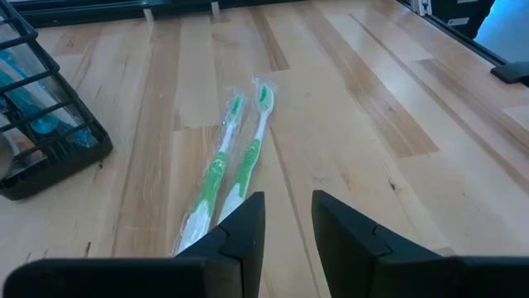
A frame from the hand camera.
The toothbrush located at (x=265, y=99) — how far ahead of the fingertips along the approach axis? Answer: approx. 158 mm
